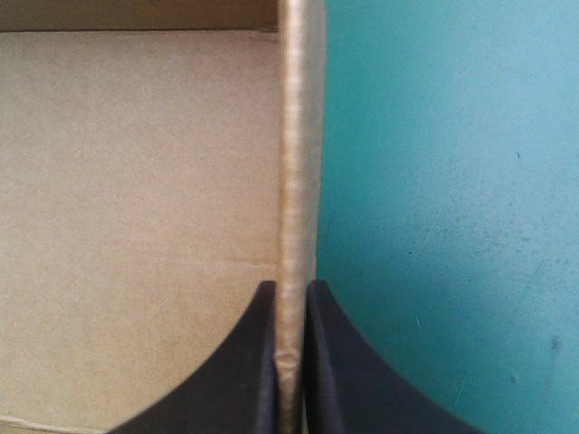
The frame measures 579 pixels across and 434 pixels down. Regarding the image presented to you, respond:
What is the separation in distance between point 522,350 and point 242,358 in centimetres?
31.2

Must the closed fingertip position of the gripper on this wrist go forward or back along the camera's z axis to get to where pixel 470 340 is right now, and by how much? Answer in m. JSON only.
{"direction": "forward", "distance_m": 0.219}

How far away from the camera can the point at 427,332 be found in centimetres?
35.6

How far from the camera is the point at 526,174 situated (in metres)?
0.358

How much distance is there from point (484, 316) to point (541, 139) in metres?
0.148

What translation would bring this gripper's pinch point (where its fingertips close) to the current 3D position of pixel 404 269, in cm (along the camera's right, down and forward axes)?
(9.7, 3.0, 25.6)

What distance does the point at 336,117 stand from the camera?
453 mm

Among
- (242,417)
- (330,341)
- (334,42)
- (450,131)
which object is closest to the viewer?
(242,417)

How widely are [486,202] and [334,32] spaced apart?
0.247 m

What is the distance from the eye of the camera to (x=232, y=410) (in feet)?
0.211

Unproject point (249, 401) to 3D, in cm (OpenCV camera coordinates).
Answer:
(-0.6, 3.1, 6.7)

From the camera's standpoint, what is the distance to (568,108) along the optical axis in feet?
1.175

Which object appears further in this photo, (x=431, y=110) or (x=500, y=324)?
(x=431, y=110)

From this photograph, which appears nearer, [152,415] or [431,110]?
[152,415]

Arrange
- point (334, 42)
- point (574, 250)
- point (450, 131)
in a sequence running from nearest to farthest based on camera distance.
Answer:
point (574, 250) → point (450, 131) → point (334, 42)

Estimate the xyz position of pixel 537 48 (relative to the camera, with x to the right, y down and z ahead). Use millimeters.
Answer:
(212, -125, 383)

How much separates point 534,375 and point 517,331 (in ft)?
0.101

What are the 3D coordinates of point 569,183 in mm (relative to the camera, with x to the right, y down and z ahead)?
(213, -9, 342)

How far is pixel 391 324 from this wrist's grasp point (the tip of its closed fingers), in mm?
272

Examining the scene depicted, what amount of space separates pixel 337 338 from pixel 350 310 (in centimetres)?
31.1

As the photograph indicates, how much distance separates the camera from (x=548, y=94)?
368mm

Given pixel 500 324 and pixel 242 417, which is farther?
pixel 500 324

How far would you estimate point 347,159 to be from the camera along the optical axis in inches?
17.04

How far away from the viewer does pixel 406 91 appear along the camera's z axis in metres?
0.427

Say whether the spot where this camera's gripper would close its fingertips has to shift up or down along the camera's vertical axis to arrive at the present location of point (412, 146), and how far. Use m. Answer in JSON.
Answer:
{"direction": "up", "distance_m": 0.078}

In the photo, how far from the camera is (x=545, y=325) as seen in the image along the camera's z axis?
1.060 feet

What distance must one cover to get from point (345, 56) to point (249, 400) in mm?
444
